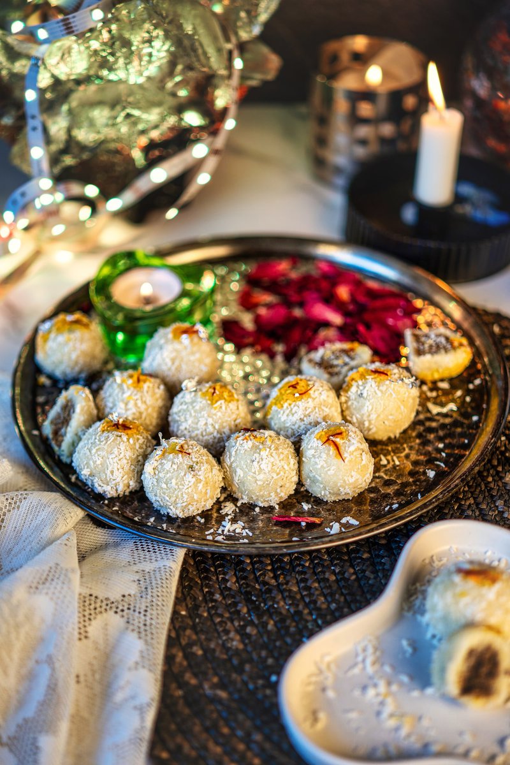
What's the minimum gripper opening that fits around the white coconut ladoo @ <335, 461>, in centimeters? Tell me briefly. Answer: A grasp on the white coconut ladoo @ <335, 461> requires a jaw opening of about 3.4 centimeters.
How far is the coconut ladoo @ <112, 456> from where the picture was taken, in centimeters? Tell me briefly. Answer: The z-distance from the camera to the coconut ladoo @ <112, 456> is 52.8 centimeters.
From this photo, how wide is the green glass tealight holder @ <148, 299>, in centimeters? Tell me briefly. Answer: Side to side, the width of the green glass tealight holder @ <148, 299> is about 6.2 centimeters.
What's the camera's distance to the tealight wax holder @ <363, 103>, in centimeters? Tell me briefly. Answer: In this image, the depth of the tealight wax holder @ <363, 103> is roughly 69.5 centimeters.
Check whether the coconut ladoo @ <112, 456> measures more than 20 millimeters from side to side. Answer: Yes
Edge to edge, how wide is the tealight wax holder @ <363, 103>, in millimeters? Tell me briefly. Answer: In reality, the tealight wax holder @ <363, 103> is 68 millimeters wide.
